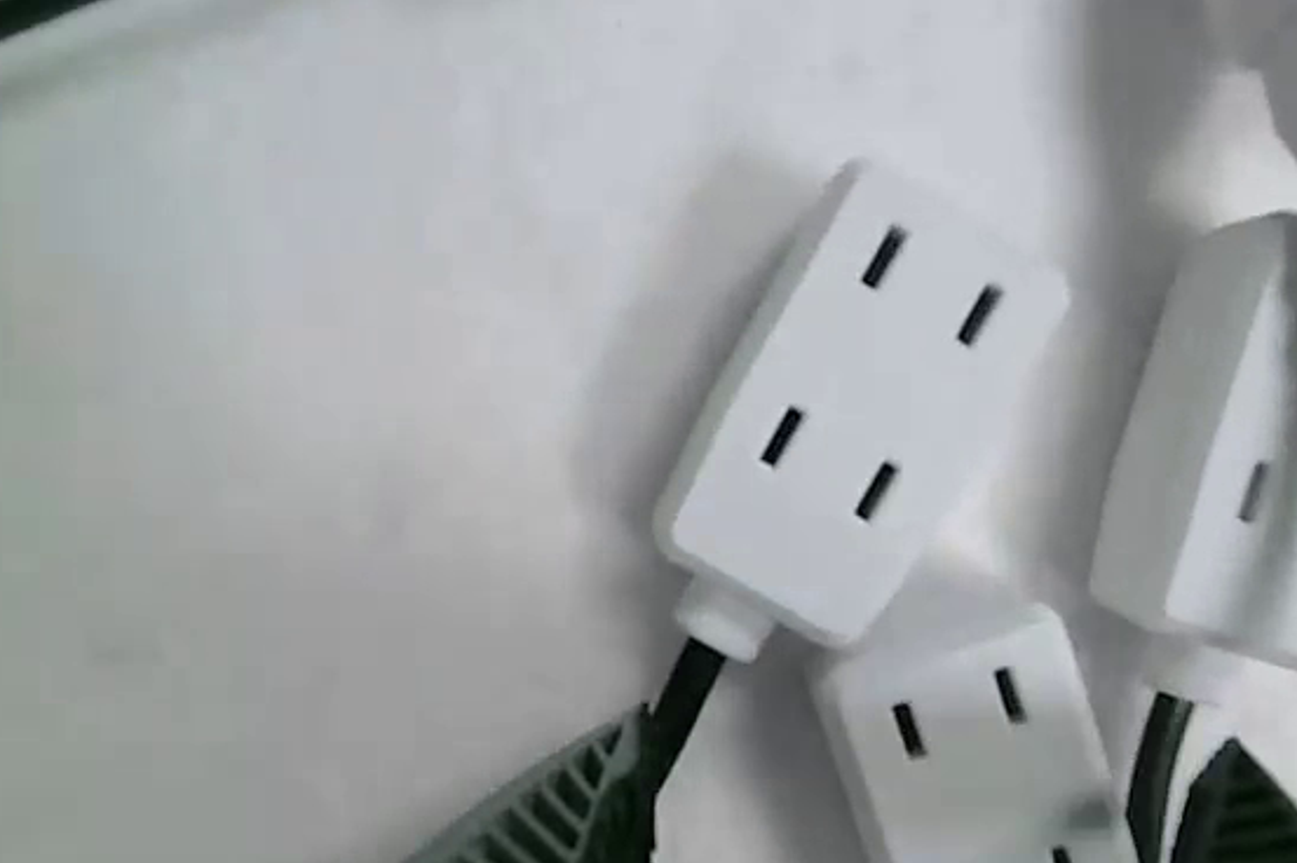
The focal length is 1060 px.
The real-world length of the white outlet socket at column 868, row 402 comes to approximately 5.2cm.
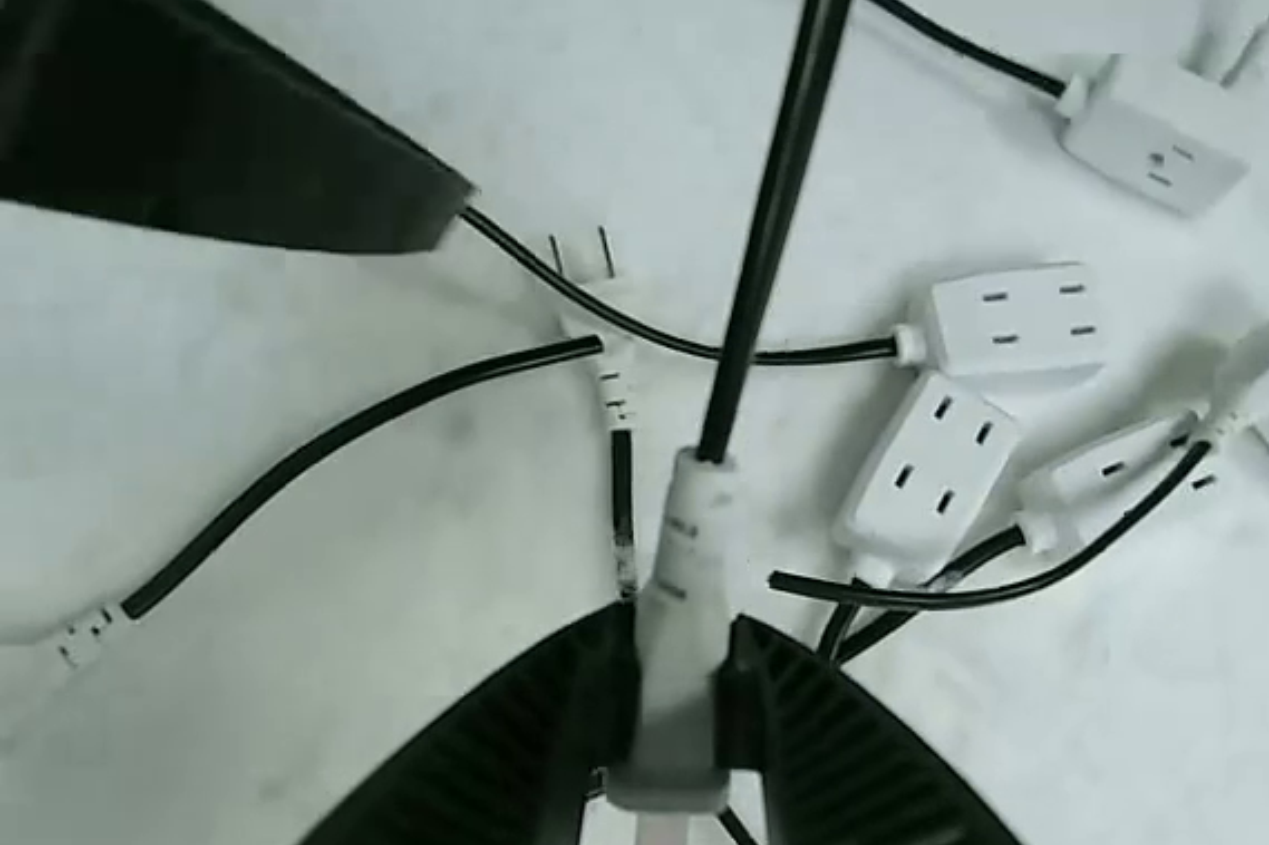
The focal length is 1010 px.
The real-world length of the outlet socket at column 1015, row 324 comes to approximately 5.1cm.
